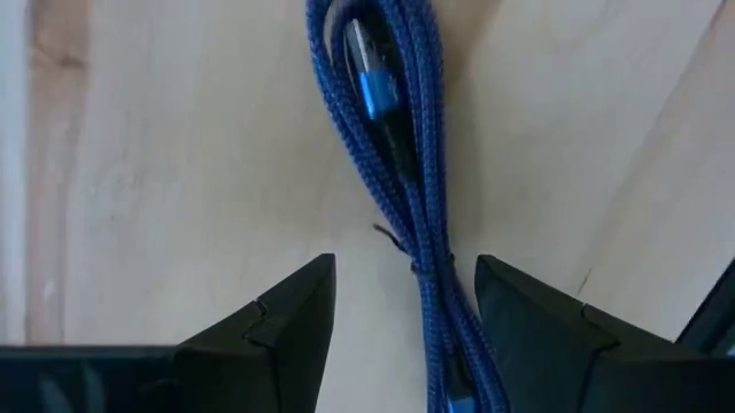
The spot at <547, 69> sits one hundred six millimetres from the camera.
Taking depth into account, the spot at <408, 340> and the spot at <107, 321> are one hundred eight millimetres apart.
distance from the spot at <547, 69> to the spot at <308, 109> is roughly seventy millimetres
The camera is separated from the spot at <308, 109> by one hundred eight millimetres.
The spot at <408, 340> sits one hundred thirty-nine millimetres from the camera.
